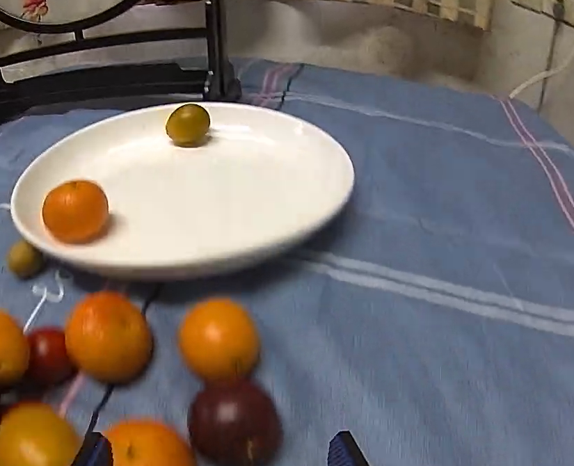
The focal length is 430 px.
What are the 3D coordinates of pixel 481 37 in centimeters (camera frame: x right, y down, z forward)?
(51.1, -53.0, 95.2)

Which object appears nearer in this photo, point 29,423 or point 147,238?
point 29,423

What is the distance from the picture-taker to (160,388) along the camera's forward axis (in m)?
0.188

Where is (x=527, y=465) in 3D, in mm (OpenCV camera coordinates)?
(121, 101, 161)

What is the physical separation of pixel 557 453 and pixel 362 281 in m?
0.153

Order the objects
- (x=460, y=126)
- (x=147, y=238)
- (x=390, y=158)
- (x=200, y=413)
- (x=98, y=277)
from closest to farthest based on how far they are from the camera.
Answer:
(x=200, y=413) → (x=98, y=277) → (x=147, y=238) → (x=390, y=158) → (x=460, y=126)

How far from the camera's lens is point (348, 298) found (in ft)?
0.814

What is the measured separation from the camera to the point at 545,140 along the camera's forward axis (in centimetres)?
48.5

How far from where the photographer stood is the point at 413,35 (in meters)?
1.002

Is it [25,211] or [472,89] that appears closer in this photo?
[25,211]

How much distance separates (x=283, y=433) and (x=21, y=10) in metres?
0.551

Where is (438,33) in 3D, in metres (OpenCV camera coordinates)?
(0.400, -0.532, 0.981)

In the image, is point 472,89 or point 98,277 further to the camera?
point 472,89

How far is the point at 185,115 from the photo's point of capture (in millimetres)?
376

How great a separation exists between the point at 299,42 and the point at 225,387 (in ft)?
3.565

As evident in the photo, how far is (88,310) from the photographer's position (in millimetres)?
184

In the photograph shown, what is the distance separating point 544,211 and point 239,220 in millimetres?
276

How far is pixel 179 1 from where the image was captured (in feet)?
3.075

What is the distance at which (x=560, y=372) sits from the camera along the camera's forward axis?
20.5cm

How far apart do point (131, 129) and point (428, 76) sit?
0.907 m

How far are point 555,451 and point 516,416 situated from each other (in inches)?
1.17

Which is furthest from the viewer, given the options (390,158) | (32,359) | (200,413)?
(390,158)

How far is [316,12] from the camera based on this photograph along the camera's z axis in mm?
1018
